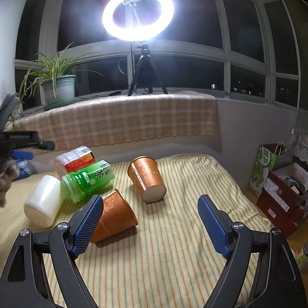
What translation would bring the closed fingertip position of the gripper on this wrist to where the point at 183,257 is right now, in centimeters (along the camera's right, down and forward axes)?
(4.6, 11.3, 4.4)

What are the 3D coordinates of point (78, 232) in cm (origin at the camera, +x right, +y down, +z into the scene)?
(-4.4, 4.6, 6.8)

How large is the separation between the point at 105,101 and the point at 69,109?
0.110 metres

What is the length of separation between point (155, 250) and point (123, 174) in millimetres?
234

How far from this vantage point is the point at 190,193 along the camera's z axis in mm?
304

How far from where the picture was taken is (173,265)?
16.3 centimetres

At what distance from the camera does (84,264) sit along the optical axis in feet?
0.509

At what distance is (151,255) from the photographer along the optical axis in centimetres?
18.0

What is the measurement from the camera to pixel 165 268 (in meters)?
0.160

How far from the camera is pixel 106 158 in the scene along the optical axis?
0.446m

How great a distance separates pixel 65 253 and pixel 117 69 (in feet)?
3.960

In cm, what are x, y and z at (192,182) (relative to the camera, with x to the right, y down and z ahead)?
(9.2, 6.7, 33.4)

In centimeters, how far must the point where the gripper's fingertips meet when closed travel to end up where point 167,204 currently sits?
16.6

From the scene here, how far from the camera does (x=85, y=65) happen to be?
923 mm

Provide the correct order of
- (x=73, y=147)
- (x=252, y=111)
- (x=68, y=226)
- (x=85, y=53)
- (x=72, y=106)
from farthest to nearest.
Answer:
(x=85, y=53)
(x=252, y=111)
(x=73, y=147)
(x=72, y=106)
(x=68, y=226)

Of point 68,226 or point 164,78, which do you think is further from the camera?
point 164,78

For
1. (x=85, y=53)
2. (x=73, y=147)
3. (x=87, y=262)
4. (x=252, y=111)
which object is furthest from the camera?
(x=85, y=53)

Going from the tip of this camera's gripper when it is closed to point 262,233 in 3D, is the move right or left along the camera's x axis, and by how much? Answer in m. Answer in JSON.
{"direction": "right", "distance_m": 0.070}

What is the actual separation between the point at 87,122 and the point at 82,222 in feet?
1.196

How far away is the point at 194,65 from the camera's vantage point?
42.42 inches

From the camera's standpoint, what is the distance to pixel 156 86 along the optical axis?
1.080m

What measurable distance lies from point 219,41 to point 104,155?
4.748 ft

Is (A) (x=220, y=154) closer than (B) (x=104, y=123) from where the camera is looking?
No

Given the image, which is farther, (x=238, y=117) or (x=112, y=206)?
(x=238, y=117)

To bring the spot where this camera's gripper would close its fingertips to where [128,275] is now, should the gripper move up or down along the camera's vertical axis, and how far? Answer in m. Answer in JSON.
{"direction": "down", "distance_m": 0.130}

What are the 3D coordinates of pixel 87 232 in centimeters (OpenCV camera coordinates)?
(-4.4, 5.2, 7.8)

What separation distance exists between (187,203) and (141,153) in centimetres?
23.6
